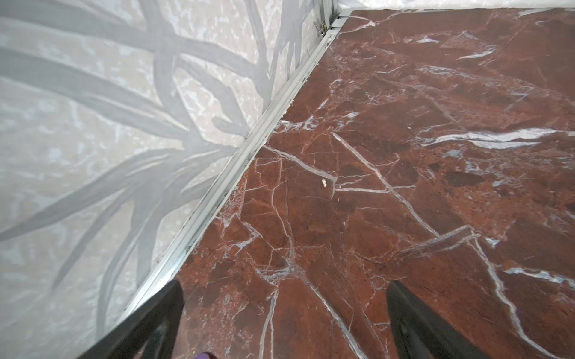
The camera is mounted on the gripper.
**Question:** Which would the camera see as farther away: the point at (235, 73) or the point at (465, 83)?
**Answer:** The point at (235, 73) is further away.

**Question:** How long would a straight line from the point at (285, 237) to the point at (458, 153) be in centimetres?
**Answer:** About 18.1 cm apart.

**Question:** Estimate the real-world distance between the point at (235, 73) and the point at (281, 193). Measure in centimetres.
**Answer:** The distance is about 18.7 cm.

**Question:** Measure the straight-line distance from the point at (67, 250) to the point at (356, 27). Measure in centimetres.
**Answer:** They're about 45.9 cm apart.

